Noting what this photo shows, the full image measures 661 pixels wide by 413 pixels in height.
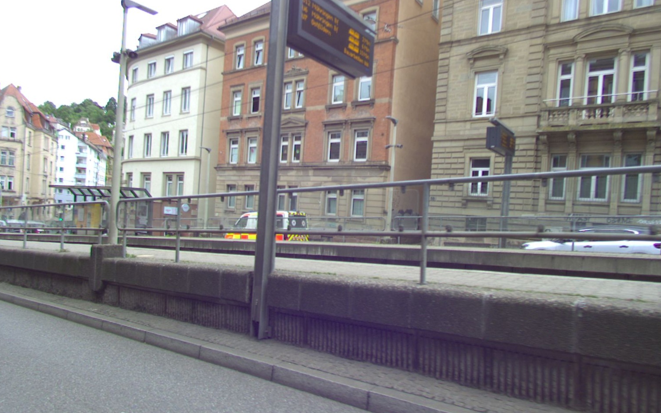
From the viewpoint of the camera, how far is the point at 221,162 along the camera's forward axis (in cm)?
3303

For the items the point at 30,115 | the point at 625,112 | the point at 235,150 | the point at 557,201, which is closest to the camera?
the point at 625,112

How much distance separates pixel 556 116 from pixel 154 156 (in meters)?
31.4

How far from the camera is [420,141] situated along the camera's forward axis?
28848mm

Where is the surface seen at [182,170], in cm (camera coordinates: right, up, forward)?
(-1229, 293, 3579)

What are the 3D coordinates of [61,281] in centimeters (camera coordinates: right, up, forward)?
(-473, -128, 746)

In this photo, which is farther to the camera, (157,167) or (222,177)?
(157,167)

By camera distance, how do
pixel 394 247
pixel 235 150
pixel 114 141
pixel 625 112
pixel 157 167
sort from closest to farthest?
pixel 114 141
pixel 394 247
pixel 625 112
pixel 235 150
pixel 157 167

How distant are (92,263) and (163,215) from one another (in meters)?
32.3

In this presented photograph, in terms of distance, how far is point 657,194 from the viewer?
719 inches

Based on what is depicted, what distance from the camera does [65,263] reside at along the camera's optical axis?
729 centimetres

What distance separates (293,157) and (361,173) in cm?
565

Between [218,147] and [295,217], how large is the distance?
17.4 meters

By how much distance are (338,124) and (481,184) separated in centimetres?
913

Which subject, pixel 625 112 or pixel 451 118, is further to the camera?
pixel 451 118

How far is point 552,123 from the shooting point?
64.7 ft

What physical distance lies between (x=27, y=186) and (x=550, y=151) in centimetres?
7476

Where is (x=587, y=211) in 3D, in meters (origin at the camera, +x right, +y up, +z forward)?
(11.06, -0.21, 19.61)

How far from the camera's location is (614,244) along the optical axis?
14.6m

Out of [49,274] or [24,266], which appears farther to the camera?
[24,266]

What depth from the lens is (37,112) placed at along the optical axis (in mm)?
70045

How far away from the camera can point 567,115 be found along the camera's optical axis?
19.5 m

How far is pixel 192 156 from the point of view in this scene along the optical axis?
35.1m
